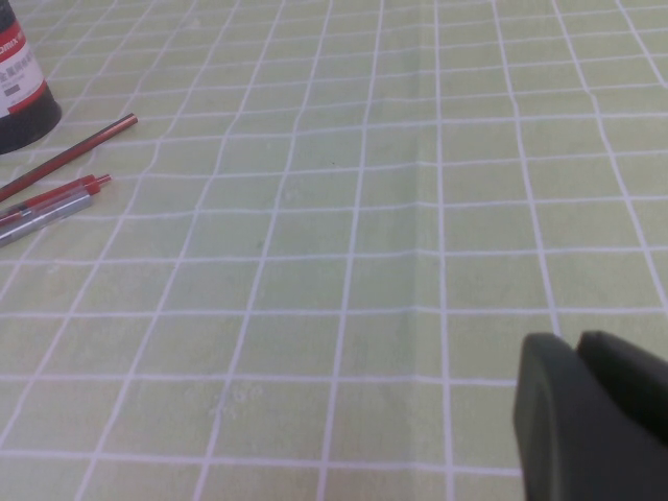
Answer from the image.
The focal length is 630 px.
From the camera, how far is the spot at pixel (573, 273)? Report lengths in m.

0.291 meters

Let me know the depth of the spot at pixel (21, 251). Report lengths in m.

0.374 meters

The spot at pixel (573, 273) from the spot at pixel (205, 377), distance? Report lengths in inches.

6.9 inches

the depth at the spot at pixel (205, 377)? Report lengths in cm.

28.4 centimeters

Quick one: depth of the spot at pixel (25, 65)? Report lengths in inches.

17.8 inches

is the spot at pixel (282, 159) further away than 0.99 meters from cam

No

